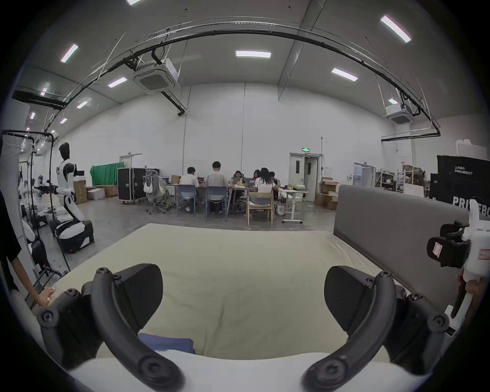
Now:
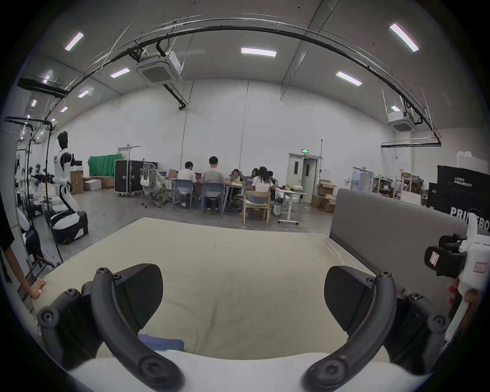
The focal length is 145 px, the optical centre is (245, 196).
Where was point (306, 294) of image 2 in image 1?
[311, 290]
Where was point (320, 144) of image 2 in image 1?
[320, 141]
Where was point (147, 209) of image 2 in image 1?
[151, 216]
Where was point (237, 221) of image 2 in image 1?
[242, 223]
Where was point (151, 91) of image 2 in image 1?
[149, 99]
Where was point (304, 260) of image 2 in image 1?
[309, 258]
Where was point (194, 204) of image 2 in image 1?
[198, 208]
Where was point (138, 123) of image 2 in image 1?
[138, 130]
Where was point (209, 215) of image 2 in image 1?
[214, 219]
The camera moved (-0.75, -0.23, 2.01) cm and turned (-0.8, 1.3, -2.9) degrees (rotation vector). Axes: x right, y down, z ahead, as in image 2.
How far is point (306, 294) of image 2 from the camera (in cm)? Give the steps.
Match in image 1: (311, 290)
Lens distortion: too large to triangulate
Depth ≈ 56.7 cm
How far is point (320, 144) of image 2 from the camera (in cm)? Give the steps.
Match in image 1: (320, 141)
Lens distortion: too large to triangulate
Depth ≈ 582.4 cm
